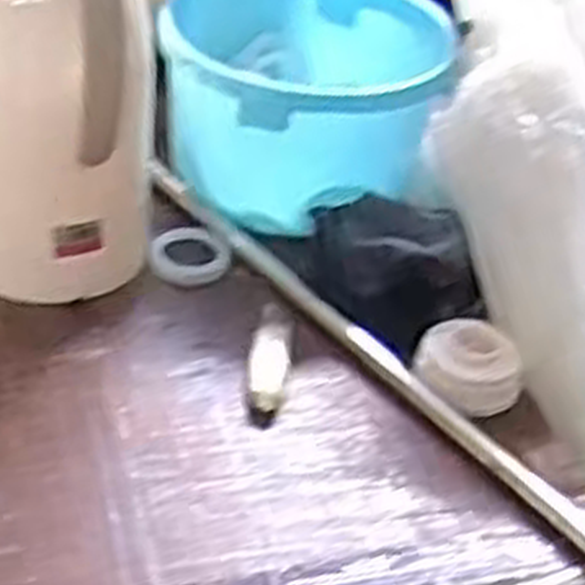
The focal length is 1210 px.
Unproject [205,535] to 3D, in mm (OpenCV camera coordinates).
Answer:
(-48, 134, 662)

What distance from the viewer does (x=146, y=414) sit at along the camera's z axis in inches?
28.66

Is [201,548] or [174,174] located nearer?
[201,548]

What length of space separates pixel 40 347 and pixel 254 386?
14.1 cm

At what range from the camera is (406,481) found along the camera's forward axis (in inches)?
28.07

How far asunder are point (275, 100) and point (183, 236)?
12.4 centimetres

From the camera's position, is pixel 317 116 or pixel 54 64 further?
pixel 317 116

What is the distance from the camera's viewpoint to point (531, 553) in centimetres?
67.5

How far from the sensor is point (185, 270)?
2.808ft

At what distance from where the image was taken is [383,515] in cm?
68.8

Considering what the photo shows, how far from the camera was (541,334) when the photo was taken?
77.9cm

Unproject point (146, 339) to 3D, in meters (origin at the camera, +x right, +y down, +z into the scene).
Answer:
(-0.096, 0.031, 0.790)

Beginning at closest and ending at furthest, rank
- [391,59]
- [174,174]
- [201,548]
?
1. [201,548]
2. [174,174]
3. [391,59]

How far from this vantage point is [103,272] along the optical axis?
81.2 centimetres

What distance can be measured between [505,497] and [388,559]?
0.09 metres

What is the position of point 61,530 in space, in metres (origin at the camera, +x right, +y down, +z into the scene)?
(-0.126, 0.129, 0.649)

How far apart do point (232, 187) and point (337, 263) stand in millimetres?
110

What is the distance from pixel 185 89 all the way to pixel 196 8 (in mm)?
132

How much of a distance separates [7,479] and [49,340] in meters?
0.13

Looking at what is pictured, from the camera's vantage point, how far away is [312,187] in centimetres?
86.7

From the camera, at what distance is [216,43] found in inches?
39.20

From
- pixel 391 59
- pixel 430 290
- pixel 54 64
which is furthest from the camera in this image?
pixel 391 59

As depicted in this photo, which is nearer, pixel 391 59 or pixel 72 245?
pixel 72 245
